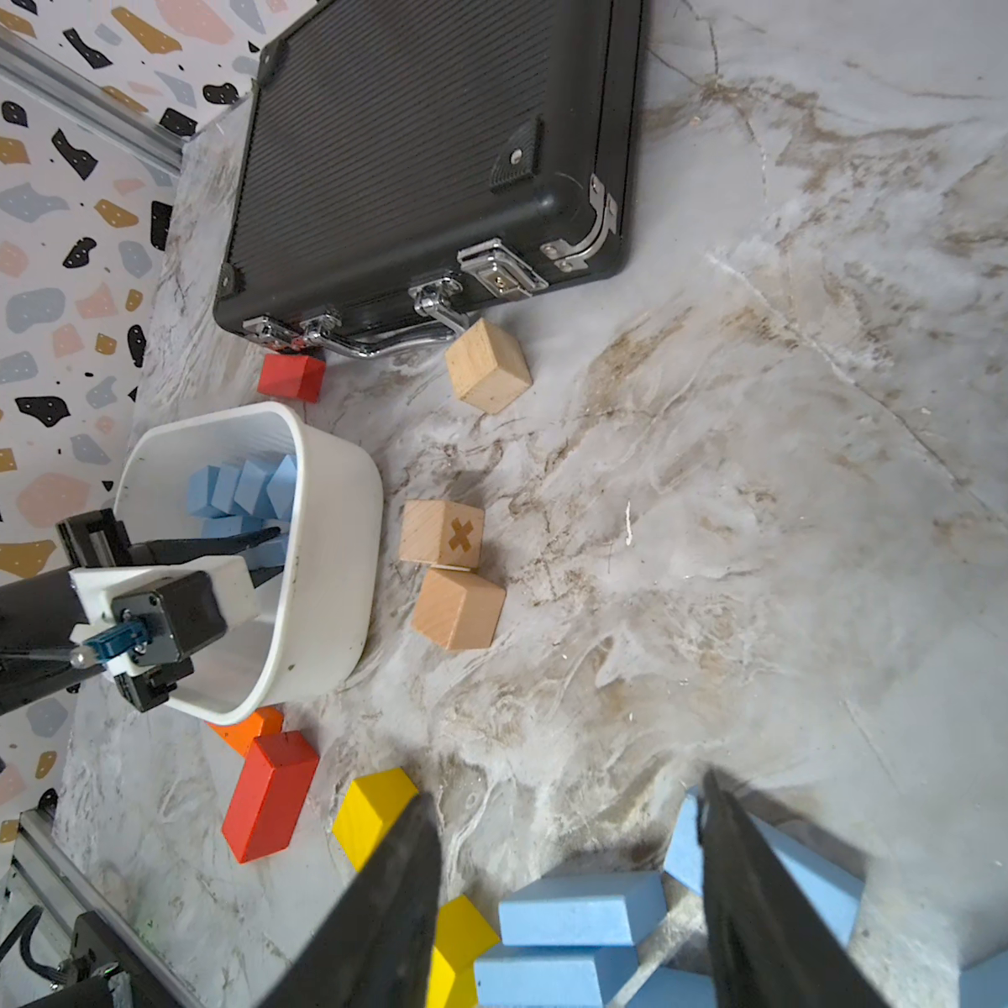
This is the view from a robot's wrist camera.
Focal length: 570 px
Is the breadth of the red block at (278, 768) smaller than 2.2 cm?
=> No
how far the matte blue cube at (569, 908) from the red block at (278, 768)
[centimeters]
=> ~20.5 cm
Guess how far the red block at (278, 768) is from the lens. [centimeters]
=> ~32.6 cm
